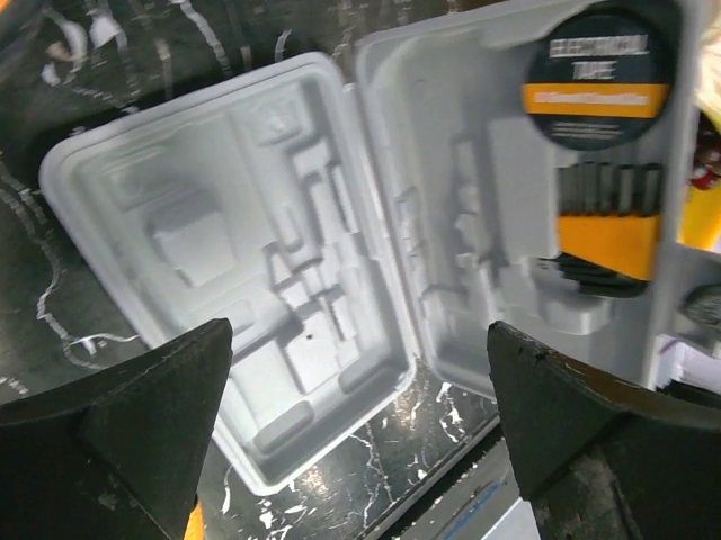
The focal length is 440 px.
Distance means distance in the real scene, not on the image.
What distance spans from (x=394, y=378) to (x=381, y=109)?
0.539 ft

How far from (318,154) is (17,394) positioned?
161 millimetres

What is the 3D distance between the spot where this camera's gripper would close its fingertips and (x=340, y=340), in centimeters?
10.0

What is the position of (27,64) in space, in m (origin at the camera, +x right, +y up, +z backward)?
(-0.113, 0.071, -0.146)

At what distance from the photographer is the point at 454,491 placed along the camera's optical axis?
410 mm

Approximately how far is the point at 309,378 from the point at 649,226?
0.578 ft

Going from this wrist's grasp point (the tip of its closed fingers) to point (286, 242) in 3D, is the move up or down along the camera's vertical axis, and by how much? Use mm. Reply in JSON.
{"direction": "up", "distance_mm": 35}

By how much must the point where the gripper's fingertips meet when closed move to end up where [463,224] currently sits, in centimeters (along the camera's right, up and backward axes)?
(5.0, 4.3, -6.0)

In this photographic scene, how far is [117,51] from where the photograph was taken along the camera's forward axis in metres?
0.16

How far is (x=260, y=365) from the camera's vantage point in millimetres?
228

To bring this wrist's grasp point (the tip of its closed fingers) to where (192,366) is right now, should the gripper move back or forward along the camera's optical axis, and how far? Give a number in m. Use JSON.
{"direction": "back", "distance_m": 0.034}

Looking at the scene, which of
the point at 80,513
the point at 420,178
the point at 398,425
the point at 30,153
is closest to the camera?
the point at 80,513

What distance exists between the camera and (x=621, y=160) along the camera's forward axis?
14.8 centimetres

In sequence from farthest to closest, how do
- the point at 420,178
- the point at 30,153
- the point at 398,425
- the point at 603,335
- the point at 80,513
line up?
the point at 398,425 > the point at 420,178 > the point at 603,335 > the point at 30,153 > the point at 80,513

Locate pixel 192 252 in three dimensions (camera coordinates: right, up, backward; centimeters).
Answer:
(-7.4, 0.9, -19.1)

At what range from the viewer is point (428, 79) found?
0.602 ft

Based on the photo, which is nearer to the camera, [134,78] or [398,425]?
[134,78]

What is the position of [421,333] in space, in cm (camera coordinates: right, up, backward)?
(3.6, -3.6, -26.6)

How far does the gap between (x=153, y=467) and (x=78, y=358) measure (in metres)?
0.12

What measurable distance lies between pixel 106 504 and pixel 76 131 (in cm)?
13.8

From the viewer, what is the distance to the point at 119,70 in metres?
0.16

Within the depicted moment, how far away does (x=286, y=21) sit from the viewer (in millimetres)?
191

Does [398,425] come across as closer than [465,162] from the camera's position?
No

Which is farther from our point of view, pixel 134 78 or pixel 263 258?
pixel 263 258

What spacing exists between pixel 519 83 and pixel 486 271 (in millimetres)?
89

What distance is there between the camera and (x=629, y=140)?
14.0 cm

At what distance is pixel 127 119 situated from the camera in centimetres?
16.3
